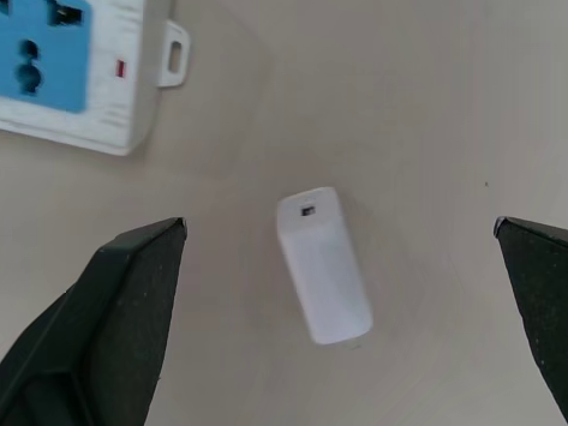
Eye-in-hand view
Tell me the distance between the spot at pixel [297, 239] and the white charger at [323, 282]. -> 1.9 centimetres
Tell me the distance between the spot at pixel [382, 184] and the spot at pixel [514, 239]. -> 7.6 centimetres
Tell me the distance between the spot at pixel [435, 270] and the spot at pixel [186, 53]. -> 12.0 centimetres
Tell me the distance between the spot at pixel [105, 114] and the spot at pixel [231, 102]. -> 4.0 centimetres
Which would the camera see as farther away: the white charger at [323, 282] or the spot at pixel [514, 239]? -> the white charger at [323, 282]
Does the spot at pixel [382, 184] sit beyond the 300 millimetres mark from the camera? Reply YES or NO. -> NO
